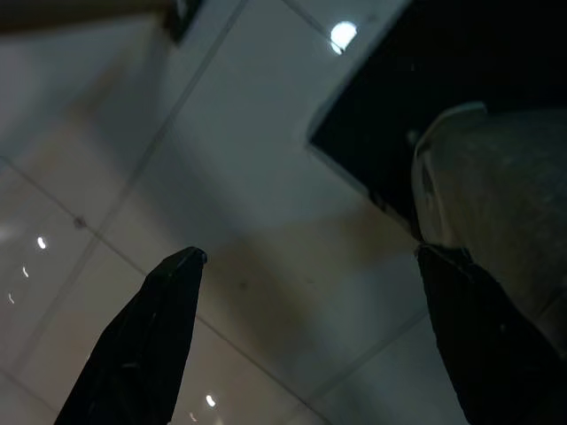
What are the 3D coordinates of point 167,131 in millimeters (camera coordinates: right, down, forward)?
(-206, -139, 620)

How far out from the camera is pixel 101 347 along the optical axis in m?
0.071

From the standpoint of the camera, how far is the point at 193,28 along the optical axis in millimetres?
553

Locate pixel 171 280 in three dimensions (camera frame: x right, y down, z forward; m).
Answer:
(-0.028, 0.016, 0.086)

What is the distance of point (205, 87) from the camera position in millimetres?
581

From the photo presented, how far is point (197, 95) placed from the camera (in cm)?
58.9

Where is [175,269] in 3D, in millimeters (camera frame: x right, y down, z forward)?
(-28, 15, 91)

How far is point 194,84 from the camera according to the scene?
23.01 inches

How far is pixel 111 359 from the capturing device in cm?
6.8

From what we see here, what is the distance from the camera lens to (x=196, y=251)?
0.349 ft

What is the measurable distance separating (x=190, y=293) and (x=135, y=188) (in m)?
0.625

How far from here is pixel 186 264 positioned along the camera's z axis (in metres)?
0.097

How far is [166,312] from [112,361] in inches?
0.59

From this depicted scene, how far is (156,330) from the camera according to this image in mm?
75
